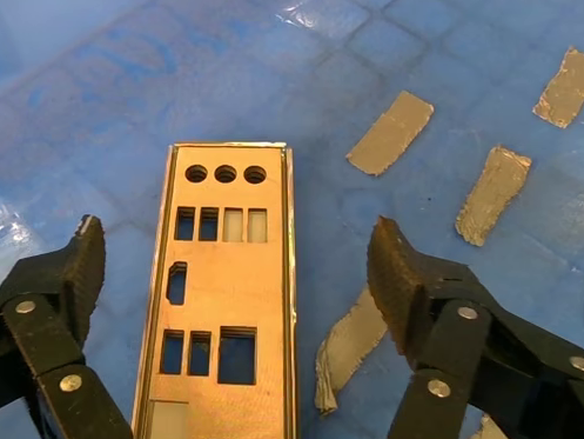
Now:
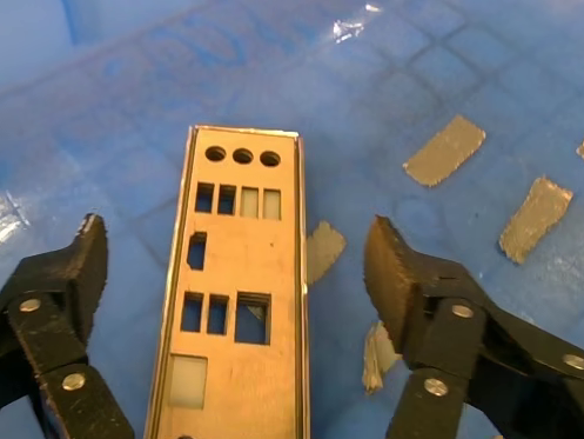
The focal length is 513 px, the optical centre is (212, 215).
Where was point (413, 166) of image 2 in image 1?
[357, 155]
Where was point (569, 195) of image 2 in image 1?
[528, 162]
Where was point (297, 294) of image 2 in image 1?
moved
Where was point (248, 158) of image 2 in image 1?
moved
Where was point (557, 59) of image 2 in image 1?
[506, 13]
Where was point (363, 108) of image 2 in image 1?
[301, 99]
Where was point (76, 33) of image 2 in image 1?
out of view
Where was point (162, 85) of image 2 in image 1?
[89, 107]
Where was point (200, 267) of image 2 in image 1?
moved
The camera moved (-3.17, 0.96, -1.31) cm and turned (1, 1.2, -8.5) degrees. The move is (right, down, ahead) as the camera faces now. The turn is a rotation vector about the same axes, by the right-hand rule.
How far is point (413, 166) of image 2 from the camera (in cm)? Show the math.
Match in image 1: (357, 155)
Lens distortion: small
Without the rotation = (357, 155) rotated by (-1, -1.2, 8.5) degrees = (352, 185)
Shift in x = 352 − 413 = -61 px
Pixels from centre = 352 − 212 = 140 px
Depth = (focal length × move right − pixels from centre × move ahead) ÷ shift = (513 × (-3.17) − 140 × (-1.31)) ÷ (-61) = (-1626.21 − (-183.4)) ÷ (-61) = -1442.81 ÷ (-61) = 23.7 cm
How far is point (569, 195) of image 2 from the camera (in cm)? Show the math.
Match in image 1: (528, 162)
Lens distortion: small
Without the rotation = (528, 162) rotated by (-1, -1.2, 8.5) degrees = (517, 217)
Shift in x = 517 − 569 = -52 px
Pixels from centre = 517 − 212 = 305 px
Depth = (focal length × move right − pixels from centre × move ahead) ÷ shift = (513 × (-3.17) − 305 × (-1.31)) ÷ (-52) = (-1626.21 − (-399.55)) ÷ (-52) = -1226.66 ÷ (-52) = 23.6 cm
